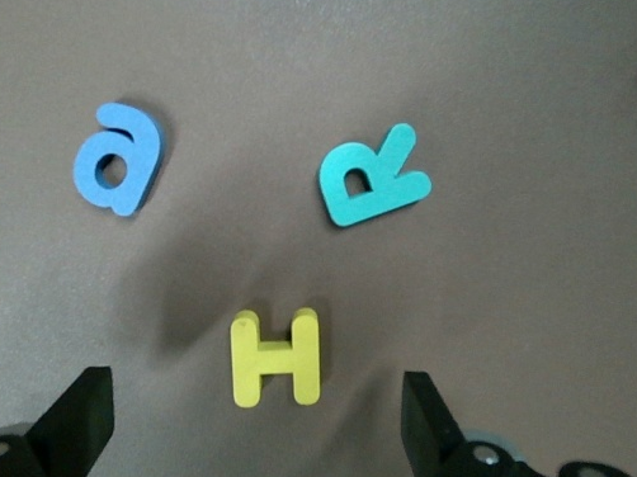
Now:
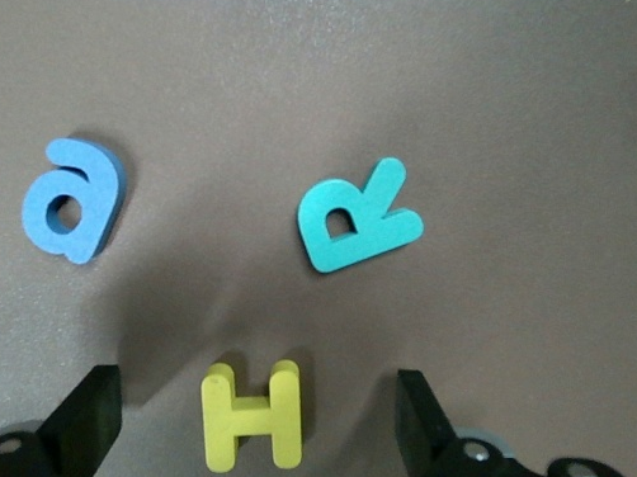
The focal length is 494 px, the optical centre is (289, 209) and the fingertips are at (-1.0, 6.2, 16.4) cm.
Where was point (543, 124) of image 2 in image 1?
[539, 97]
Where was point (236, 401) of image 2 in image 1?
[261, 344]
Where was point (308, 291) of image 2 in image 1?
[328, 243]
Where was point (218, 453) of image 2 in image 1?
[245, 390]
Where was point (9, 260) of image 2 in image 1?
[59, 214]
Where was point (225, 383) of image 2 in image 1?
[252, 326]
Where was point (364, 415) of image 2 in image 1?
[376, 360]
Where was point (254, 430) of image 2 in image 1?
[277, 369]
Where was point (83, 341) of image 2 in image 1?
[123, 289]
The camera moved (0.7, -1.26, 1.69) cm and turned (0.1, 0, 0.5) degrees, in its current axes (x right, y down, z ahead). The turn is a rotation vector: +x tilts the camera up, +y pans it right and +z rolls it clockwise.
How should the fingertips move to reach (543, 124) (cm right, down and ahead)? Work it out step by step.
In image 1: (539, 97)
Lens distortion: small
With the camera's turn undone = (539, 97) rotated by (-0.1, 0, -0.5) degrees = (538, 96)
Parallax in y = 96 − 124 = -28 px
Pixels from centre = 96 − 209 = -113 px
Depth = (focal length × move down − pixels from centre × move ahead) ÷ parallax = (494 × (-1.26) − (-113) × 1.69) ÷ (-28) = (-622.44 − (-190.97)) ÷ (-28) = -431.47 ÷ (-28) = 15.4 cm
Right of the camera = (x − centre x) × depth ÷ focal length = (543 − 289) × 15.4 ÷ 494 = 7.9 cm
Down from the camera = (y − centre y) × depth ÷ focal length = (124 − 209) × 15.4 ÷ 494 = -2.6 cm
From the fingertips = (right, down, depth) − fingertips = (7.9, -2.6, 15.4) − (-1.0, 6.2, 16.4) = (8.9, -8.8, -1.0) cm
Would closing now pinch that exact spot? no
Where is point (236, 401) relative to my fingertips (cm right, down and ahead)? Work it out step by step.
In image 1: (261, 344)
Lens distortion: small
With the camera's turn undone = (261, 344) rotated by (-0.1, 0, -0.5) degrees = (262, 345)
Parallax in y = 345 − 401 = -56 px
Pixels from centre = 345 − 209 = 136 px
Depth = (focal length × move down − pixels from centre × move ahead) ÷ parallax = (494 × (-1.26) − 136 × 1.69) ÷ (-56) = (-622.44 − 229.84) ÷ (-56) = -852.28 ÷ (-56) = 15.2 cm
Right of the camera = (x − centre x) × depth ÷ focal length = (236 − 289) × 15.2 ÷ 494 = -1.6 cm
Down from the camera = (y − centre y) × depth ÷ focal length = (401 − 209) × 15.2 ÷ 494 = 5.9 cm
From the fingertips = (right, down, depth) − fingertips = (-1.6, 5.9, 15.2) − (-1.0, 6.2, 16.4) = (-0.6, -0.3, -1.2) cm
Would closing now pinch that exact spot? yes
